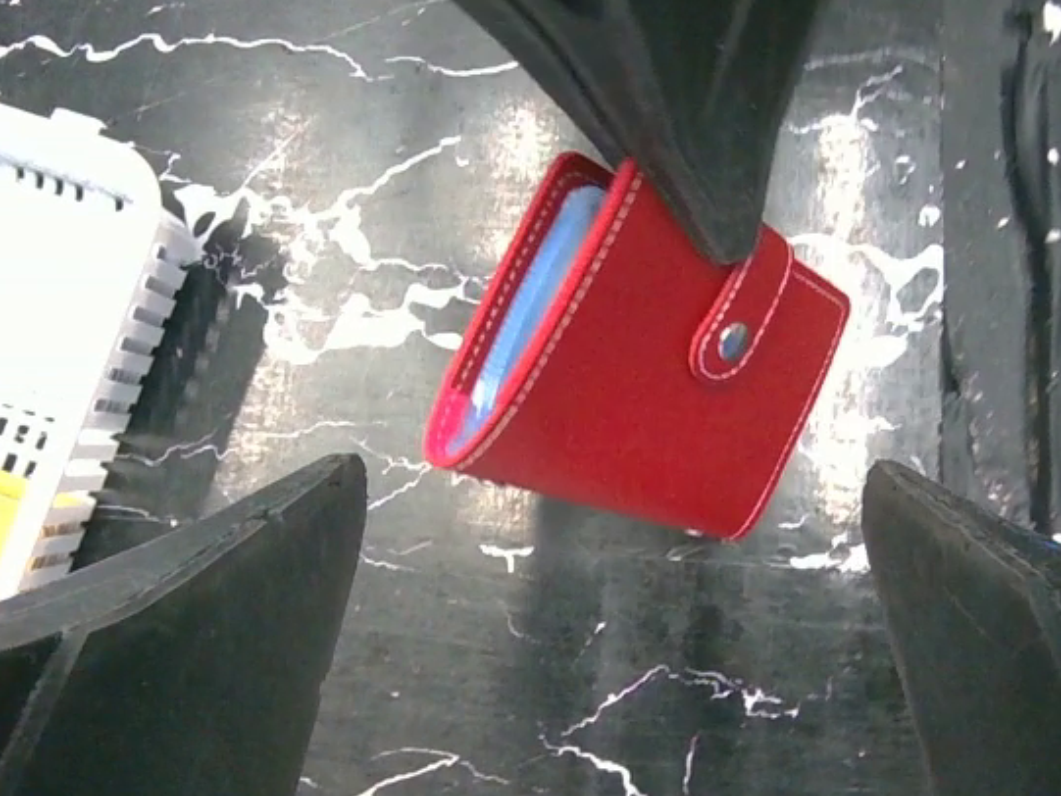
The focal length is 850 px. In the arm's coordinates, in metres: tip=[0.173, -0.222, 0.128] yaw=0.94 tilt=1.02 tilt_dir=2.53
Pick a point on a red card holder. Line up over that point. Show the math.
Red card holder: pixel (657, 393)
Going straight down, the gripper lands at: (617, 482)
Error right in the picture ≈ 0.009 m
Error up in the picture ≈ 0.019 m
Picture right, in the arm's axes = (cos(yaw), sin(yaw)) = (cos(0.94), sin(0.94)) = (0.590, 0.808)
Picture up, in the arm's axes = (-sin(yaw), cos(yaw)) = (-0.808, 0.590)
Move = error right × picture right + error up × picture up = 0.009 × (0.590, 0.808) + 0.019 × (-0.808, 0.590) = (-0.010, 0.018) m
Goal = tip + move = (0.173, -0.222) + (-0.010, 0.018) = (0.163, -0.204) m
Length of the move = √((-0.010)² + 0.018²) = 0.021 m
Already lined up (within 0.02 m)? 0.021 ≥ 0.02, so no
